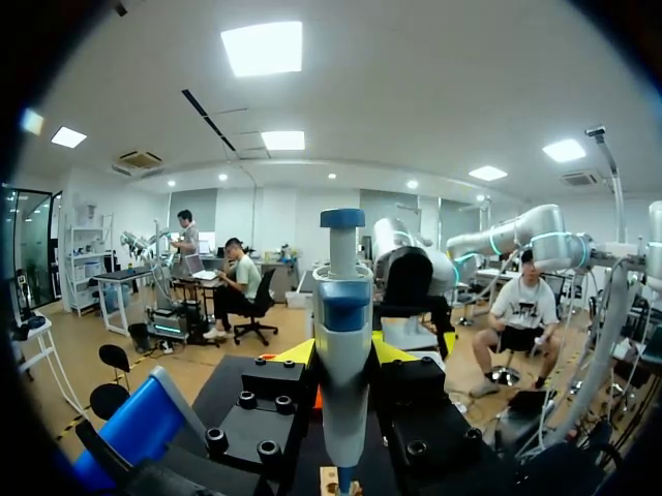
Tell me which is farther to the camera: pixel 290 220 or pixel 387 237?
pixel 290 220

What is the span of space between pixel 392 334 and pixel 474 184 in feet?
12.641

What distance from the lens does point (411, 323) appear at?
248.3cm

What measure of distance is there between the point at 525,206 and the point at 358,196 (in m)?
5.031

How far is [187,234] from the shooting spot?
8.305ft

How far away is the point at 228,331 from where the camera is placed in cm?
227.5

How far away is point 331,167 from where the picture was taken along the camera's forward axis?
3.856 meters

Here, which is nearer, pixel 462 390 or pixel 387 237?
pixel 387 237

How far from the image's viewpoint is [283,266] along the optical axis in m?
3.787

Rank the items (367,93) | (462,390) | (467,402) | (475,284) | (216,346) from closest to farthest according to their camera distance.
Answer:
(467,402) → (462,390) → (367,93) → (216,346) → (475,284)

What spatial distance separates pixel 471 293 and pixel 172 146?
5.559 m

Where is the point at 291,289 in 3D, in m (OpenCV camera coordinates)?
(-0.910, 0.582, 3.917)

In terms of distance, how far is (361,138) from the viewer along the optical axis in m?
2.815

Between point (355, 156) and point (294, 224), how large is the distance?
7.628 ft

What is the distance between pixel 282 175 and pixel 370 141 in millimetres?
2183

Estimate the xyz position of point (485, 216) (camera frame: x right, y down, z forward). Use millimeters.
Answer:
(4386, -1264, 5549)

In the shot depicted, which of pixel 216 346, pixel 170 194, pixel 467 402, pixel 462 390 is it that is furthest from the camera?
pixel 170 194

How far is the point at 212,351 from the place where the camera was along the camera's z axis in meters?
1.902

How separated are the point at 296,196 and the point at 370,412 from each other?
517.6 cm

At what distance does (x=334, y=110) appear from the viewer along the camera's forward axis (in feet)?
6.708

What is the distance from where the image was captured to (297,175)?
431.6cm

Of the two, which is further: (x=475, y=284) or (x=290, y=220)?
(x=290, y=220)

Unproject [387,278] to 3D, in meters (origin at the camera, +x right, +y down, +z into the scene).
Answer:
(0.071, 0.031, 0.331)
